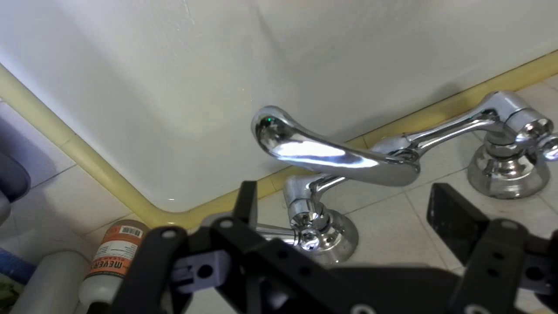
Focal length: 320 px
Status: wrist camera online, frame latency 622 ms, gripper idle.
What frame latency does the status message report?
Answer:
622 ms
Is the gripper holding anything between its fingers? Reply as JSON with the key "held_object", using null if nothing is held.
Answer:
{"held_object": null}
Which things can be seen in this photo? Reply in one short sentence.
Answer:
A white sink with a yellowish edge, chrome tap fittings, pale tiles, a bottle with an orange label and a black gripper are in view.
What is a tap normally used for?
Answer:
Controlling the flow of water
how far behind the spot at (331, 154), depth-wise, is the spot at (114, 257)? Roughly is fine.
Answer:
Roughly 23 cm
